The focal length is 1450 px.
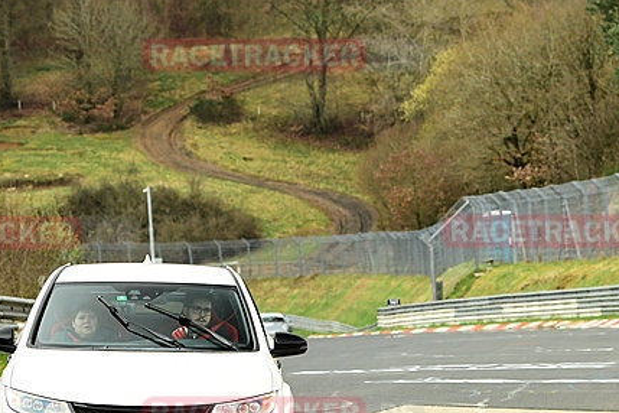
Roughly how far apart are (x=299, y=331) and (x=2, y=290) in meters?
27.6

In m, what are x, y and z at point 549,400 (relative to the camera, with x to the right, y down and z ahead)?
(2.62, 2.12, 15.87)

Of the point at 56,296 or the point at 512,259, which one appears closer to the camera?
the point at 56,296

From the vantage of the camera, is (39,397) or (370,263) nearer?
(39,397)

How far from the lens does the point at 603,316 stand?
1601 inches

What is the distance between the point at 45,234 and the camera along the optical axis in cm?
4033

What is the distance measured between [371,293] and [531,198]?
17456mm

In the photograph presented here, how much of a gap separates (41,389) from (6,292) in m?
28.3

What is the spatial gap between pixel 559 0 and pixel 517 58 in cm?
590

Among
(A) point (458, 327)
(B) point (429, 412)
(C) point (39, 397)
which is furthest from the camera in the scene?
(A) point (458, 327)

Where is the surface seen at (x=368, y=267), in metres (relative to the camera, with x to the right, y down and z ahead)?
(3.02, 3.13, 74.24)

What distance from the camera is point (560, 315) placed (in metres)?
43.5

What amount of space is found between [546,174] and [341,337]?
90.3 ft

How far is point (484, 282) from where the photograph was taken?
5914 cm

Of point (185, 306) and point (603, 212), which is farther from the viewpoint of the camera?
point (603, 212)

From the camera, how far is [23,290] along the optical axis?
122ft

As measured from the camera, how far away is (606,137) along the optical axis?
66.5 m

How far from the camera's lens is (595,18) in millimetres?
66325

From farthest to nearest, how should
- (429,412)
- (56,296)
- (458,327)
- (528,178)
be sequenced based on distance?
1. (528,178)
2. (458,327)
3. (429,412)
4. (56,296)

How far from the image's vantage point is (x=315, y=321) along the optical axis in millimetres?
64418

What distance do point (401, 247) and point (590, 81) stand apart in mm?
11660

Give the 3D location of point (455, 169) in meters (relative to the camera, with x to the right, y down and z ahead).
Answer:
(7.80, -1.96, 78.17)

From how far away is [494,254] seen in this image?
61135 millimetres
